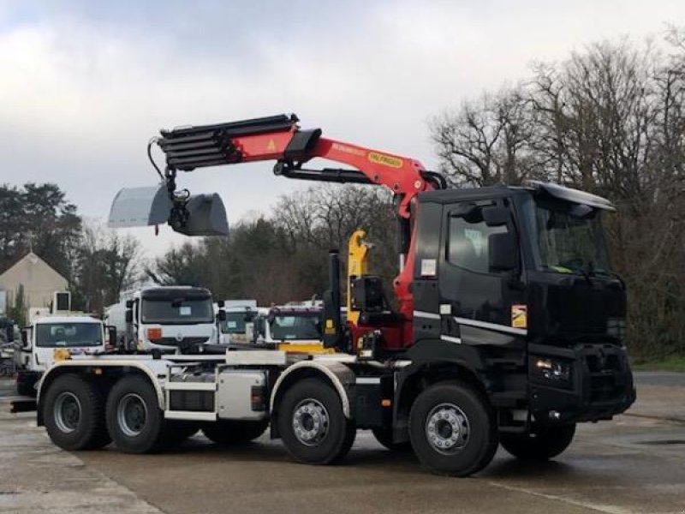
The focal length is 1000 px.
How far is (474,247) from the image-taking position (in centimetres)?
1113

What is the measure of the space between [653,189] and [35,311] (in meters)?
29.9

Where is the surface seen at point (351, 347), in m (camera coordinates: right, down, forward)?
(0.11, 1.14, 12.60)

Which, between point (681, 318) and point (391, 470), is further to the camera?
point (681, 318)

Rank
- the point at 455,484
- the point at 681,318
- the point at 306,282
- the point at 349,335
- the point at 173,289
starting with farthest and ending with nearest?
the point at 306,282, the point at 681,318, the point at 173,289, the point at 349,335, the point at 455,484

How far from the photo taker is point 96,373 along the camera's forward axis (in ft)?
46.7

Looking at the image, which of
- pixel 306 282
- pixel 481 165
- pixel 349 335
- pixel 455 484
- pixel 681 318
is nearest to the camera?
pixel 455 484

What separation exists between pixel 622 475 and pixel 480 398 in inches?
79.1

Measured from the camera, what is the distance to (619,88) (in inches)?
1708

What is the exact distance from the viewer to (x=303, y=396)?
39.7 ft

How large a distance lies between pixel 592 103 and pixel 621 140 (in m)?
2.35

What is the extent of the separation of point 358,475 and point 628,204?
3086 centimetres

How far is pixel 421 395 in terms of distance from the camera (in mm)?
11242

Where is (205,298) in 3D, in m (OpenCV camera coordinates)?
(-3.47, 1.06, 25.33)

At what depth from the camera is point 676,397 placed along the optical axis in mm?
23391

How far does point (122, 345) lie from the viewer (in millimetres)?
26281

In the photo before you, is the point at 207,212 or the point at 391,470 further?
the point at 207,212

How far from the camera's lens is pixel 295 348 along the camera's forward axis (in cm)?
1316

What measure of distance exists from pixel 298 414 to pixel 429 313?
6.96 ft

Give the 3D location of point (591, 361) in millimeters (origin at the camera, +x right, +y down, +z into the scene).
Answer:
(2679, 1130, 10734)

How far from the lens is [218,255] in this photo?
236ft

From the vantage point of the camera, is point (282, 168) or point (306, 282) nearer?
point (282, 168)

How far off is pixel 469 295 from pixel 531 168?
32788mm
